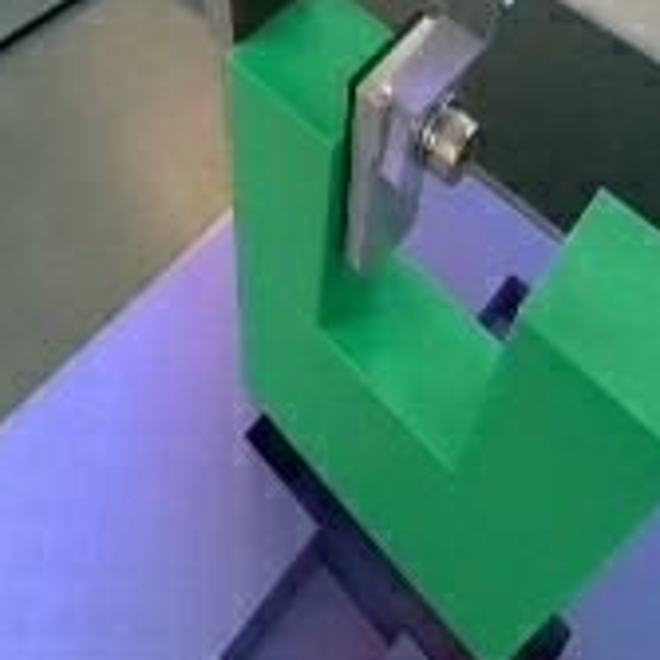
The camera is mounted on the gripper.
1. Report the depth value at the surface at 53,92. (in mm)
368
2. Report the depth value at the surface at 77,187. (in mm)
332
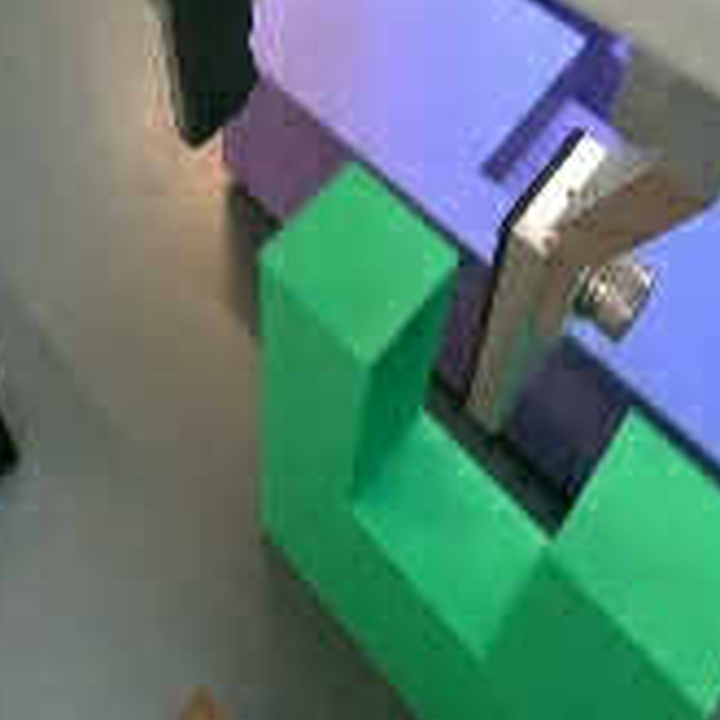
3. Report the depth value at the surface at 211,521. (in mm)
218
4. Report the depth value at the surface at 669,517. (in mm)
123
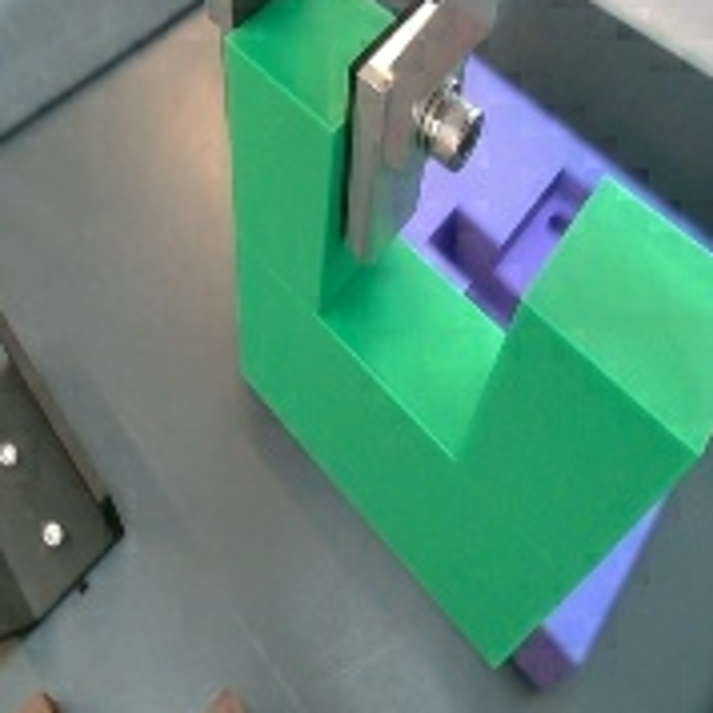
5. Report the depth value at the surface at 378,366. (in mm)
151
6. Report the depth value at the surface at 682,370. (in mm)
100
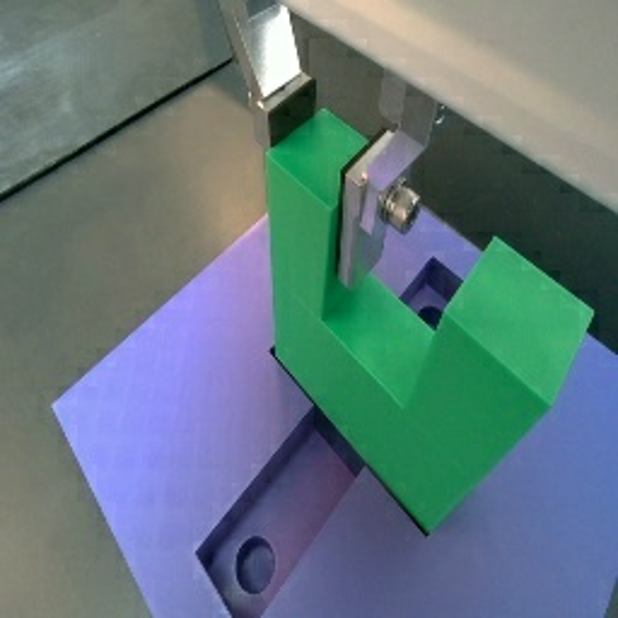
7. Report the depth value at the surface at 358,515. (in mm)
169
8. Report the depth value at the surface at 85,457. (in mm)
183
